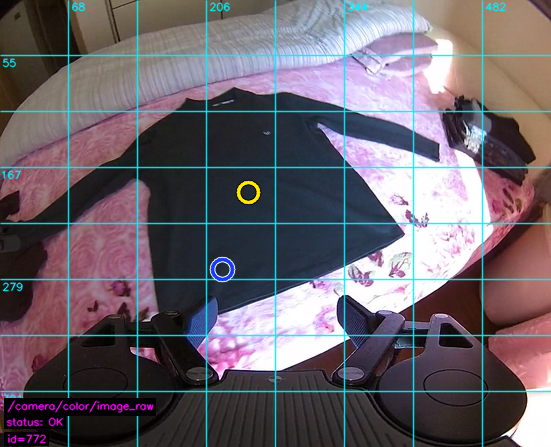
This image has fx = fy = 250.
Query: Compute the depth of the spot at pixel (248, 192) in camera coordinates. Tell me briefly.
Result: About 50.9 centimeters.
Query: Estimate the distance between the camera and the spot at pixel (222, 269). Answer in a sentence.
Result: That's 42.8 centimeters.
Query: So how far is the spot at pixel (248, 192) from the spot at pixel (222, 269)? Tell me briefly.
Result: Approximately 16.8 centimeters.
